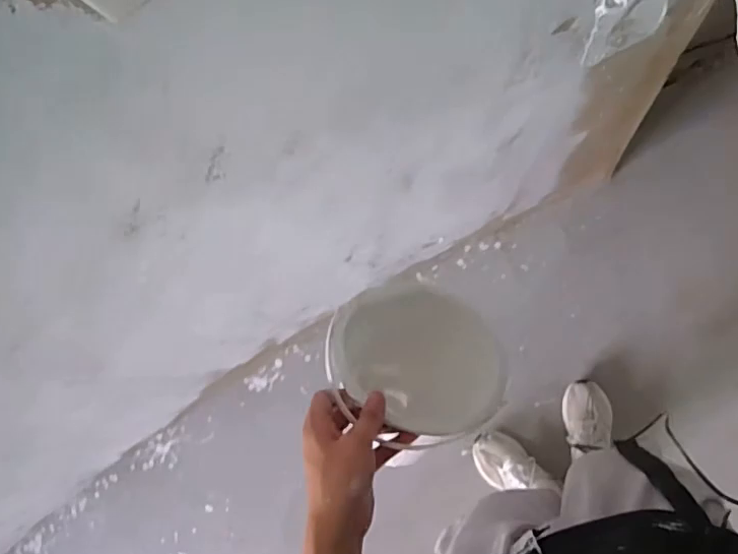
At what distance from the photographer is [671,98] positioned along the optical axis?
144.0 centimetres

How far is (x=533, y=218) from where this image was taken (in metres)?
1.437

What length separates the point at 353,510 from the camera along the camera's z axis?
18.28 inches

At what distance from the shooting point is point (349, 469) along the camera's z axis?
475mm

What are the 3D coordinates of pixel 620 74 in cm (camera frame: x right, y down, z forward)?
(30.3, -27.7, 74.6)

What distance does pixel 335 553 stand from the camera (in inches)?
17.52

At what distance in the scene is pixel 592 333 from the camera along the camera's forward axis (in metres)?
1.378

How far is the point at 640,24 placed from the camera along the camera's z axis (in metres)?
0.608

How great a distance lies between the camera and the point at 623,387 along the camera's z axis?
1.326 meters

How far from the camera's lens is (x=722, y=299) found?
1314 millimetres
